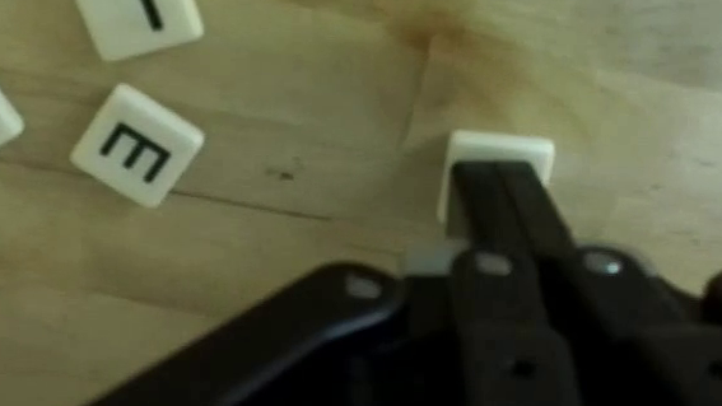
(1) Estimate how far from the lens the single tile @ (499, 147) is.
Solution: approx. 169 mm
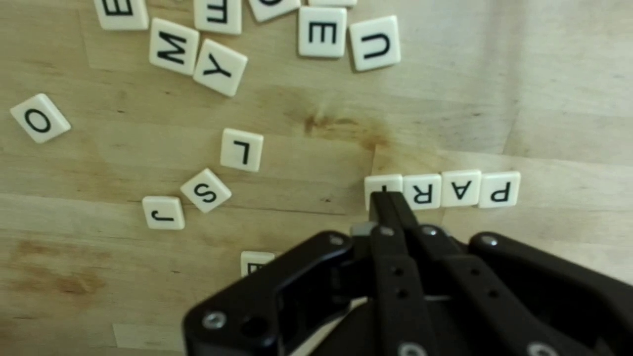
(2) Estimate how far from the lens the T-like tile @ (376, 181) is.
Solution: approx. 179 mm
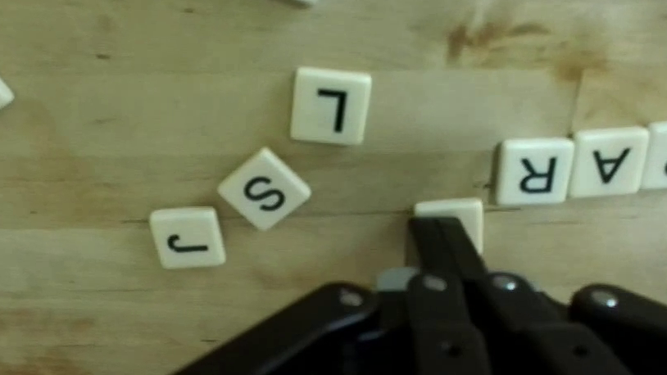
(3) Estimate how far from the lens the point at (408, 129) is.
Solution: approx. 159 mm
